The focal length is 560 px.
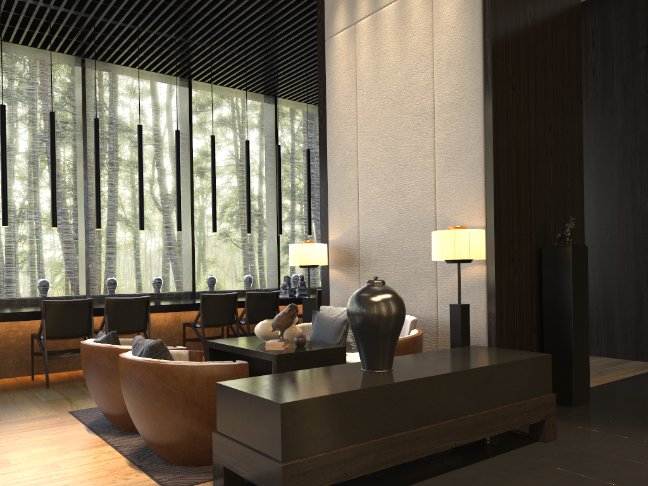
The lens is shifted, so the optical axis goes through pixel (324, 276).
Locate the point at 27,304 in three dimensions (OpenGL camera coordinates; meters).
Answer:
(-3.73, -0.35, -7.05)

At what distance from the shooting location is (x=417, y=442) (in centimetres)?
266

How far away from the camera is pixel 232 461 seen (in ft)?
8.32

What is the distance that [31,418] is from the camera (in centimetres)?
413

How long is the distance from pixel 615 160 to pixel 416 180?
3050 mm

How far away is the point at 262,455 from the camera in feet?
7.65

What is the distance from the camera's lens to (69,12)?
6.14 m

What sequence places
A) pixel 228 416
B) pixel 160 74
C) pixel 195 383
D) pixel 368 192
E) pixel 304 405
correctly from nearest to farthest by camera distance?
pixel 304 405 → pixel 228 416 → pixel 195 383 → pixel 368 192 → pixel 160 74

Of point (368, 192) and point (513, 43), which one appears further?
point (368, 192)

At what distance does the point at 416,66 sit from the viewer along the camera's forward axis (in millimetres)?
4675

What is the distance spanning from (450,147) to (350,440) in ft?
9.05

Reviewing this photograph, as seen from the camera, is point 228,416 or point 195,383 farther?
point 195,383

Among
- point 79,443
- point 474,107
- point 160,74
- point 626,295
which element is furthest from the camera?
point 160,74

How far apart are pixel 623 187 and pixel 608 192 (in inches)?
6.8

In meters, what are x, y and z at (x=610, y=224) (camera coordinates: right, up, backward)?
(3.27, 0.59, -6.39)

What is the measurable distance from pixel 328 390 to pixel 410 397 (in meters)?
0.45

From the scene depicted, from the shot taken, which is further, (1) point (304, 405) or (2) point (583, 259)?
(2) point (583, 259)

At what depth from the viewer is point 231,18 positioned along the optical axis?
252 inches

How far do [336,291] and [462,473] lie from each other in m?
2.94

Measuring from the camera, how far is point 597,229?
651 cm

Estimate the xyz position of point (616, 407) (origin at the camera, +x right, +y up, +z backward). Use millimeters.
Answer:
(2157, -968, -4138)

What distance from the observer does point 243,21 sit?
6.41m

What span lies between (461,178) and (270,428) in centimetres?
276
